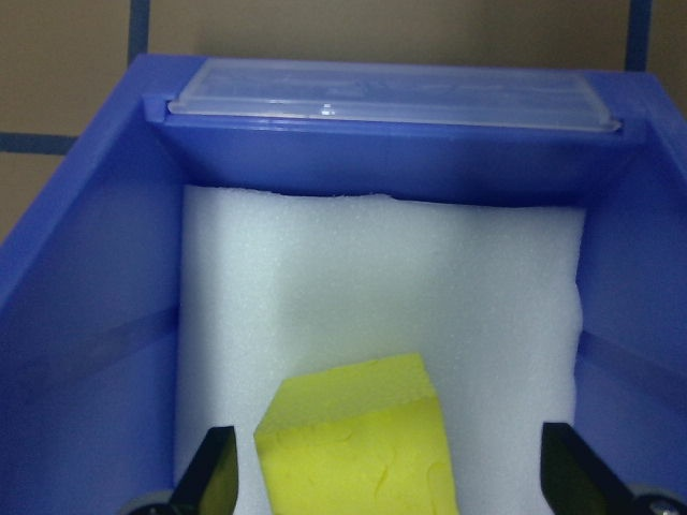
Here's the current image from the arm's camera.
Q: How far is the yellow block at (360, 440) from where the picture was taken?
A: 6.1 inches
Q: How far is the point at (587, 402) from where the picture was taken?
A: 8.1 inches
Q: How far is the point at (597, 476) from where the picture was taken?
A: 4.4 inches
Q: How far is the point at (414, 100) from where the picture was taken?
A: 7.4 inches
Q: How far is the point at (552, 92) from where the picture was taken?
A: 7.5 inches
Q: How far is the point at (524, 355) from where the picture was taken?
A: 8.5 inches
